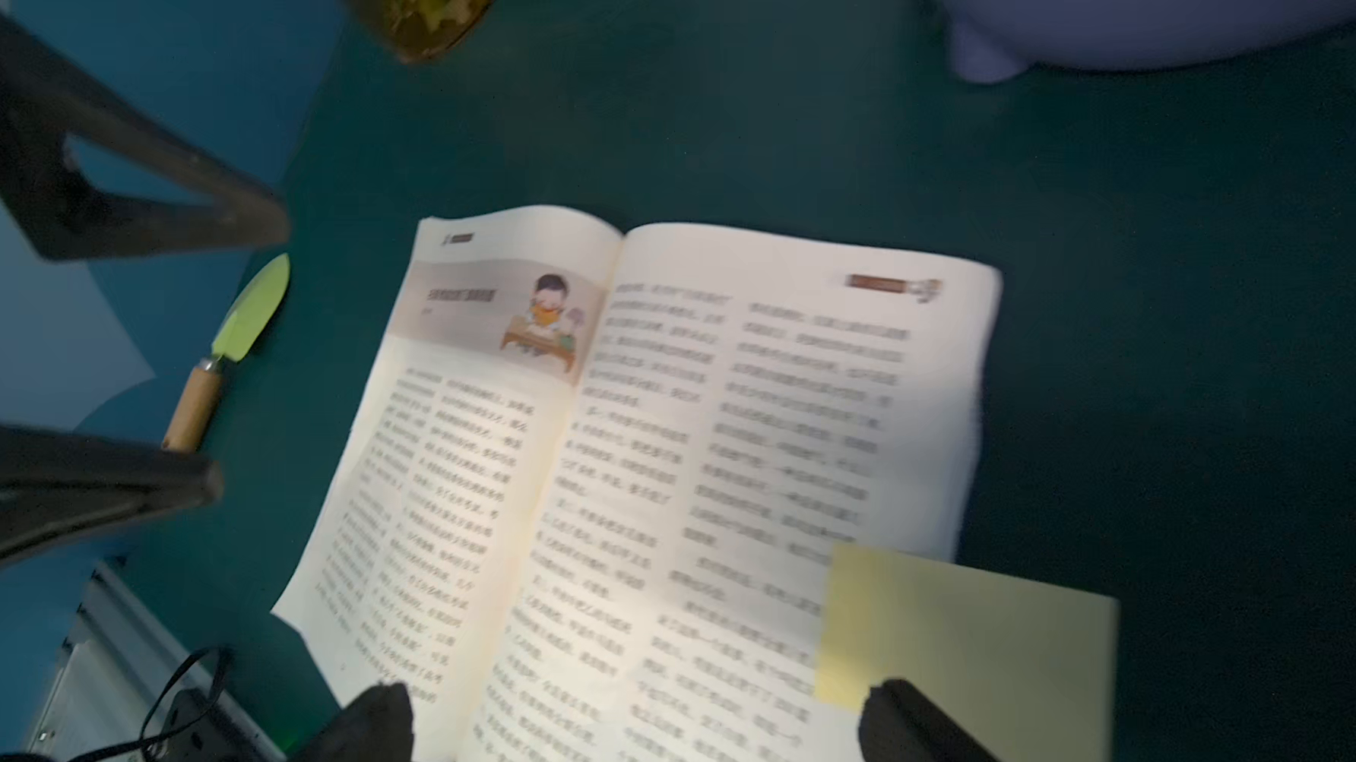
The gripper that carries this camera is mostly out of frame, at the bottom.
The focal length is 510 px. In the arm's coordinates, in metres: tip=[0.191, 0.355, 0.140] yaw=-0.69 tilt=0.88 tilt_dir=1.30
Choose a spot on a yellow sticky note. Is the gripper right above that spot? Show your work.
Yellow sticky note: pixel (1003, 646)
Where the gripper would land: (769, 671)
Error right in the picture ~ 0.078 m
Error up in the picture ~ 0.011 m
Picture right, in the arm's axes = (cos(yaw), sin(yaw)) = (cos(-0.69), sin(-0.69)) = (0.771, -0.637)
Picture up, in the arm's axes = (-sin(yaw), cos(yaw)) = (0.637, 0.771)
Move = error right * picture right + error up * picture up = 0.078 * (0.771, -0.637) + 0.011 * (0.637, 0.771) = (0.067, -0.041) m
New position = tip + move = (0.191, 0.355) + (0.067, -0.041) = (0.258, 0.314) m
Distance to move = sqrt(0.067**2 + (-0.041)**2) = 0.079 m
Lined up (within 0.02 m)? 0.079 >= 0.02, so no
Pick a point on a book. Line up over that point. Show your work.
Book: pixel (659, 408)
Where the gripper would land: (769, 671)
Error right in the picture ~ -0.041 m
Error up in the picture ~ 0.106 m
Picture right, in the arm's axes = (cos(yaw), sin(yaw)) = (cos(-0.69), sin(-0.69)) = (0.771, -0.637)
Picture up, in the arm's axes = (-sin(yaw), cos(yaw)) = (0.637, 0.771)
Move = error right * picture right + error up * picture up = -0.041 * (0.771, -0.637) + 0.106 * (0.637, 0.771) = (0.036, 0.108) m
New position = tip + move = (0.191, 0.355) + (0.036, 0.108) = (0.227, 0.463) m
Distance to move = sqrt(0.036**2 + 0.108**2) = 0.114 m
Already lined up (within 0.02 m)? 0.114 >= 0.02, so no
